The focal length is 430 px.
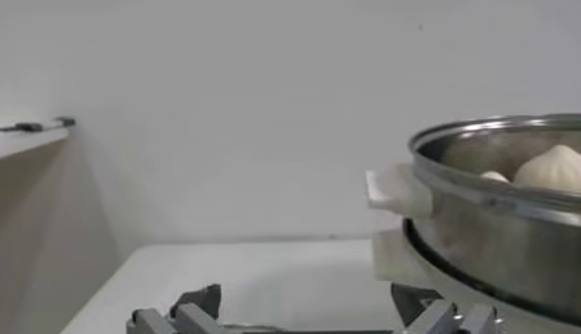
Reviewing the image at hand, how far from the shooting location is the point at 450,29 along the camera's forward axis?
617mm

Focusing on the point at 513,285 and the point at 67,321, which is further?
the point at 67,321

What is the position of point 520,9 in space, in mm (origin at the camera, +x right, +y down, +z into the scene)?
(319, -217, 603)

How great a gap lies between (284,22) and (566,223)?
1.637ft

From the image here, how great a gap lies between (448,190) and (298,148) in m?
0.406

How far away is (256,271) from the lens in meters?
0.605

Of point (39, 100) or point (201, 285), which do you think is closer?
point (201, 285)

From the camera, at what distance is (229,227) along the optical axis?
0.706 m

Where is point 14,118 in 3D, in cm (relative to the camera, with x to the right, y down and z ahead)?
(-44.4, -7.8, 67.7)

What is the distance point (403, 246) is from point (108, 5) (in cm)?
55.0

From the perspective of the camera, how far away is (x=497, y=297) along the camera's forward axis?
251mm

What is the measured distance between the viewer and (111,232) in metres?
0.714

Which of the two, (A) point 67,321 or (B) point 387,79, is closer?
(B) point 387,79

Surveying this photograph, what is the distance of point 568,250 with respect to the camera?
0.219m

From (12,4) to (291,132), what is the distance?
1.508 feet

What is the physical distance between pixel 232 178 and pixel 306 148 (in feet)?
0.421

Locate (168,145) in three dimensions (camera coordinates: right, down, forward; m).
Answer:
(-0.195, -0.033, 0.679)

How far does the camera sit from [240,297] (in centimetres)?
54.1

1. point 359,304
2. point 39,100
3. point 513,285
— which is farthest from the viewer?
point 39,100

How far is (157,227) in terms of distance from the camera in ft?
2.329

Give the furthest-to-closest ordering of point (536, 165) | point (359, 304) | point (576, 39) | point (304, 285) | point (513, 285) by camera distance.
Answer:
point (576, 39)
point (304, 285)
point (359, 304)
point (536, 165)
point (513, 285)

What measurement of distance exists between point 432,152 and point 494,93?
1.004 feet

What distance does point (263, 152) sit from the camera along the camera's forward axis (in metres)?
0.676
